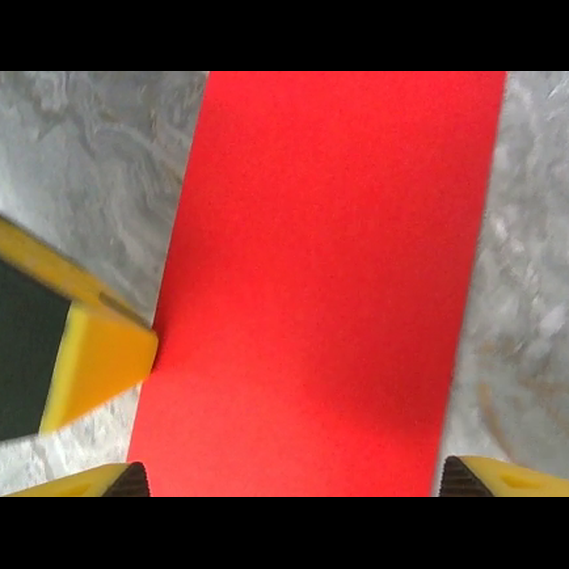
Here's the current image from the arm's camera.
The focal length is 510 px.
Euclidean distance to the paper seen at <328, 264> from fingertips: 0.08 m.
